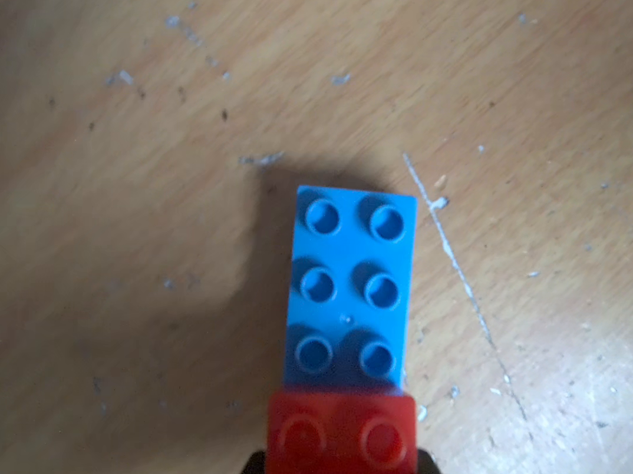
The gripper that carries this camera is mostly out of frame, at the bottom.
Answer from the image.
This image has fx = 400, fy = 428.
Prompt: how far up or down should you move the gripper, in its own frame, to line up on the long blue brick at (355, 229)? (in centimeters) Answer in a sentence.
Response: In the end effector's frame, the vertical correction needed to align with the long blue brick at (355, 229) is 4.6 cm up.

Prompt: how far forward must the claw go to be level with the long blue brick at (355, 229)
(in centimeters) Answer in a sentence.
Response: The gripper's remaining advance to be level with the long blue brick at (355, 229) is 2.9 cm.

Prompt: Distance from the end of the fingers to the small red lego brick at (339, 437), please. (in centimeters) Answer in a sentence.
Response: The gap between the jaw tips and the small red lego brick at (339, 437) is about 1.6 cm.

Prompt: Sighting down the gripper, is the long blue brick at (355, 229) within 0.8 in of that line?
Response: no

